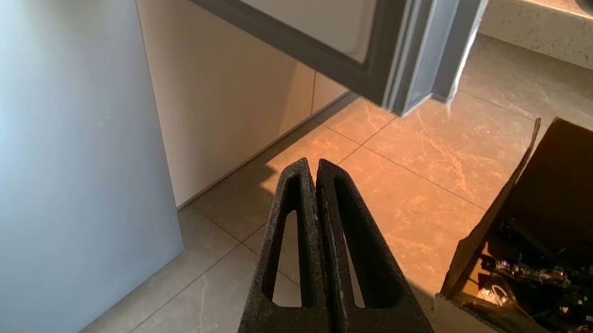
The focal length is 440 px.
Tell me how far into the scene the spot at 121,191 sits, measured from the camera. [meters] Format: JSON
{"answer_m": 0.88}
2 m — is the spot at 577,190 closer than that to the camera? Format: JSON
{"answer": true}
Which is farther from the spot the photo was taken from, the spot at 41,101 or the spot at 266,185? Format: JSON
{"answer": "spot at 266,185"}
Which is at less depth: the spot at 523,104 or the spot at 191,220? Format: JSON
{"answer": "spot at 191,220"}
